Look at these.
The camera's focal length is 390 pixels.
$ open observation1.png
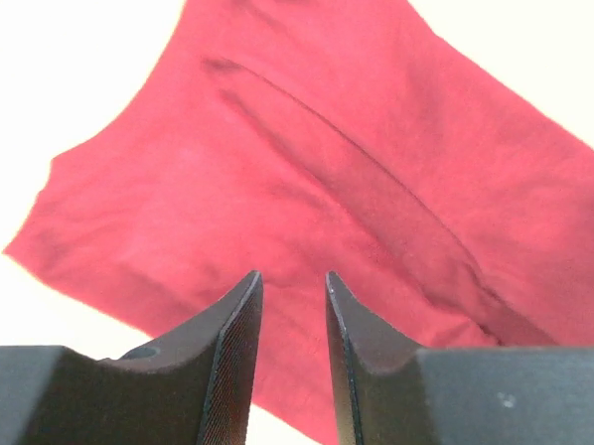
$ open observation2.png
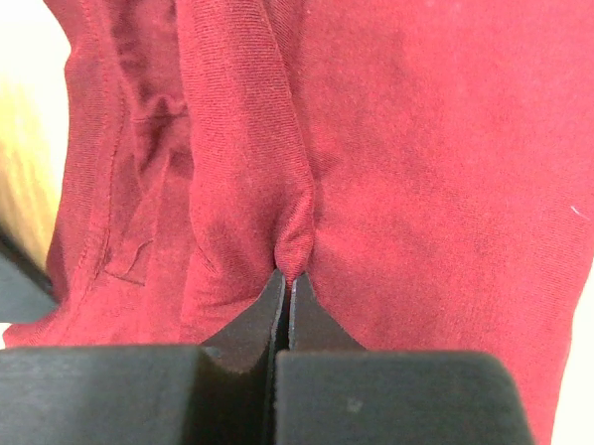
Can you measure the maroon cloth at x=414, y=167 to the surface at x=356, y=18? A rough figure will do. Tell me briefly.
Looks like 2 in.
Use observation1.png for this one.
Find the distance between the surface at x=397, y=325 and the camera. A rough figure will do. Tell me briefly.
It's 9 in away.
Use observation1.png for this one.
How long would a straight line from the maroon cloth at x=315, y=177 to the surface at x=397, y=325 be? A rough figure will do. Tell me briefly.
roughly 4 in
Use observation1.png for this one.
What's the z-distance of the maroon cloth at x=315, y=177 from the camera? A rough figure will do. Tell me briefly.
Around 9 in.
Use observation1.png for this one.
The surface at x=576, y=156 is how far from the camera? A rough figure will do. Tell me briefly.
Looks like 9 in.
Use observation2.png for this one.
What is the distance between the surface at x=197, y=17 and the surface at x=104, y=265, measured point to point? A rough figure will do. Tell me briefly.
Looks like 4 in.
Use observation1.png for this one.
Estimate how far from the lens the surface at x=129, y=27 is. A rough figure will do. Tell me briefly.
Maybe 9 in.
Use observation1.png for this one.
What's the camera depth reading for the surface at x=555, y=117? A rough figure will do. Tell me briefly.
Looks like 9 in.
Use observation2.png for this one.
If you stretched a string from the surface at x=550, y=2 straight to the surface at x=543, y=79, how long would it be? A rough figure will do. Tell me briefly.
I'd say 1 in.
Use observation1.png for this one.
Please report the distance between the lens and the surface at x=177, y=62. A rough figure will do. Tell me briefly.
Close to 9 in.
